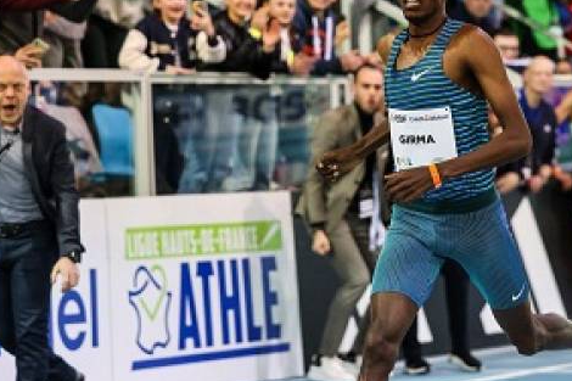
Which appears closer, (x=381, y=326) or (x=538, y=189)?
(x=381, y=326)

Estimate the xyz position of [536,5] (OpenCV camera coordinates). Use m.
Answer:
(2.32, -1.71, 22.03)

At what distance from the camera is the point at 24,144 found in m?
12.5

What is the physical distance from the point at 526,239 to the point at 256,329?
11.5 ft

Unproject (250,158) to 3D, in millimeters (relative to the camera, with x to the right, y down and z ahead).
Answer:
(-248, -219, 16512)

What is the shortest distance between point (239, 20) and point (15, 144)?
4586mm

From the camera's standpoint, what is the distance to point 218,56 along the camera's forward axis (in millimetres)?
16369

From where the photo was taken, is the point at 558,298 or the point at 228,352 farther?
the point at 558,298

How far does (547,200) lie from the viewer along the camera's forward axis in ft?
64.0

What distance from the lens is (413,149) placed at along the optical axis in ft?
31.0

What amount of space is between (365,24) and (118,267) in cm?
439

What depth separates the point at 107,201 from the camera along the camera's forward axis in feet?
50.5

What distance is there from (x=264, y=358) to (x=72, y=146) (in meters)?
2.38

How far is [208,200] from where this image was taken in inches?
637

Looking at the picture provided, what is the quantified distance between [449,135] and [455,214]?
350 millimetres

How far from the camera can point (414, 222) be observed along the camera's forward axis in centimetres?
953

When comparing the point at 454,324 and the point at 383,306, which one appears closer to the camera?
the point at 383,306

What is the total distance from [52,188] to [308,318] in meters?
4.77

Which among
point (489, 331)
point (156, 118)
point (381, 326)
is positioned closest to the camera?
point (381, 326)

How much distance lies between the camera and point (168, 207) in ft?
52.0

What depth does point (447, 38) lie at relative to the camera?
944 centimetres

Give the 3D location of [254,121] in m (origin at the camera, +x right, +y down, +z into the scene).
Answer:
(-0.21, -0.48, 16.51)

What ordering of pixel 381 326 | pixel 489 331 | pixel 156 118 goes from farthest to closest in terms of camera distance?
pixel 489 331
pixel 156 118
pixel 381 326
